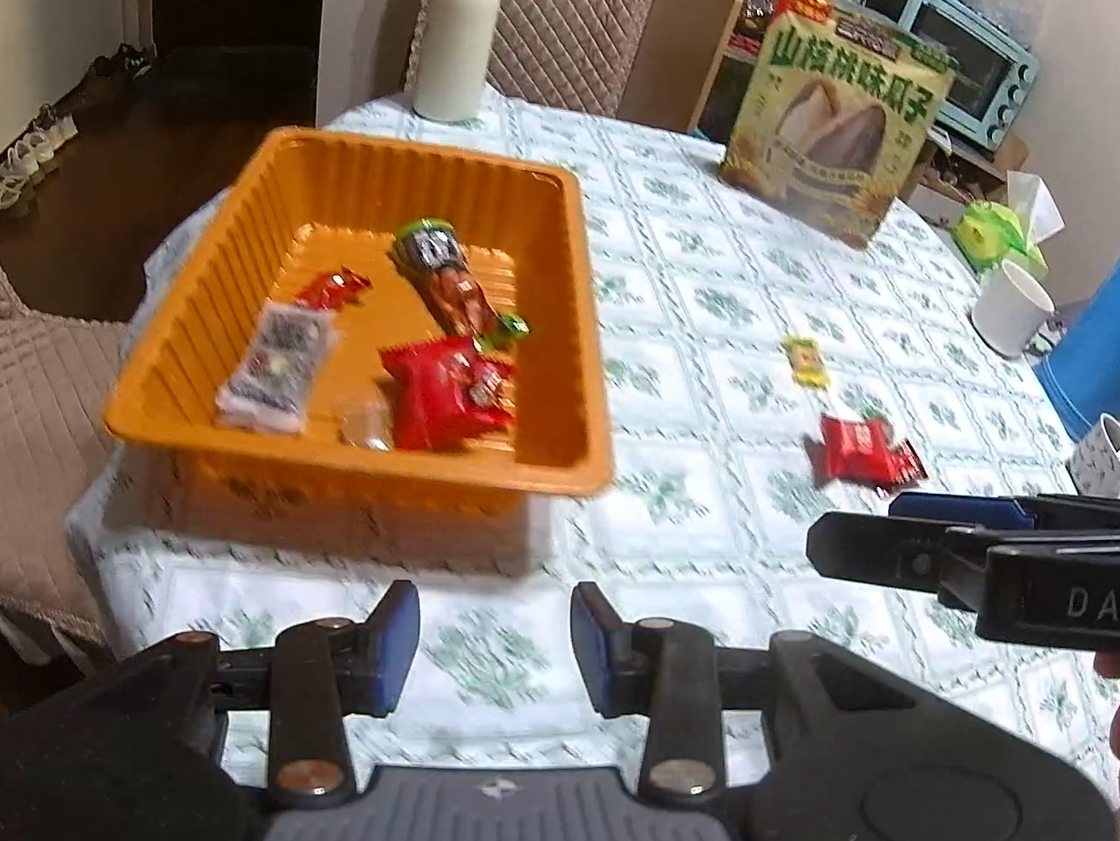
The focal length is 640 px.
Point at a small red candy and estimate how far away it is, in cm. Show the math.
Pixel: (336, 290)
Edges: (299, 305), (365, 276)
Size in the image = sqrt((365 - 299)^2 + (305 - 276)^2) = 72 px
Physical size ≈ 4.3 cm
Depth = focal length * physical size / size in the image = 640 * 4.3 / 72 = 38.2 cm
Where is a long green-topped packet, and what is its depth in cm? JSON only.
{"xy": [447, 284], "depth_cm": 37.3}
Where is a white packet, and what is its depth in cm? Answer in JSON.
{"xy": [274, 365], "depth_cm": 30.9}
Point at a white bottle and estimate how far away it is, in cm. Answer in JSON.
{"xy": [455, 28], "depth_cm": 49.6}
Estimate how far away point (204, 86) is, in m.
2.156
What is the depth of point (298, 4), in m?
2.244
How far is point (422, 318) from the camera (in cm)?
38.1
